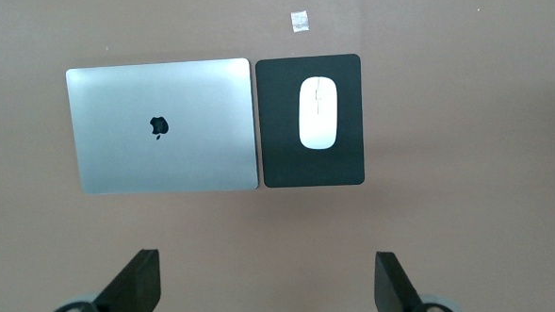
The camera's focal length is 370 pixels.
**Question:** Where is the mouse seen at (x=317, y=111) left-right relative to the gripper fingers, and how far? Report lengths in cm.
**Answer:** 5.0cm right or so.

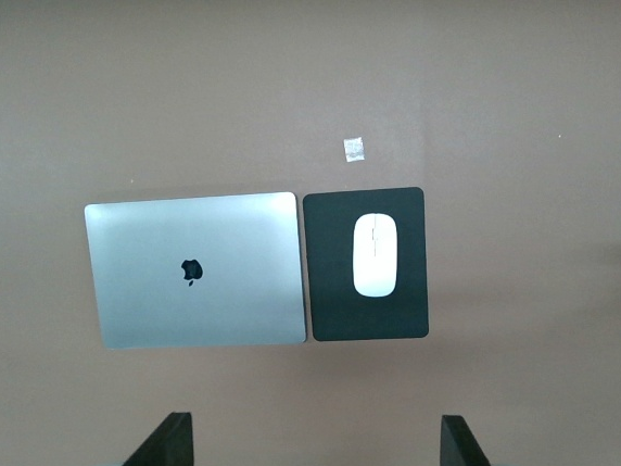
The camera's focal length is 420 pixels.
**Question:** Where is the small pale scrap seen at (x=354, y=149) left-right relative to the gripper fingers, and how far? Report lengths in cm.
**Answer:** 2.3cm right or so.

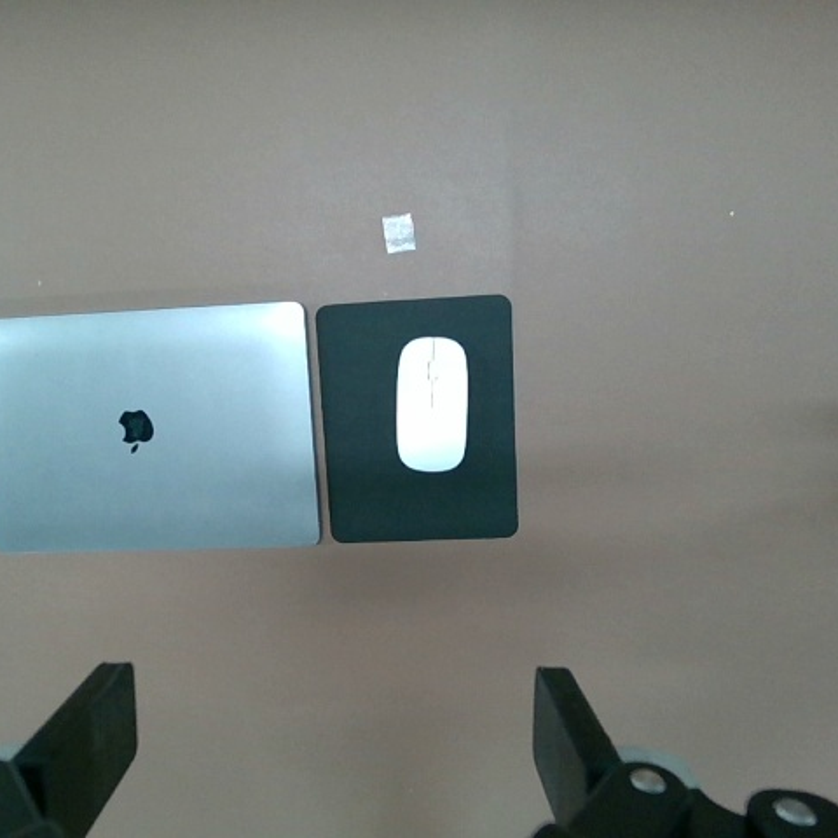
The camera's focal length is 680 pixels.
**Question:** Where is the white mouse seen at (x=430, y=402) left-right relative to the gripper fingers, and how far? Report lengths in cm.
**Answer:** 5.3cm right or so.

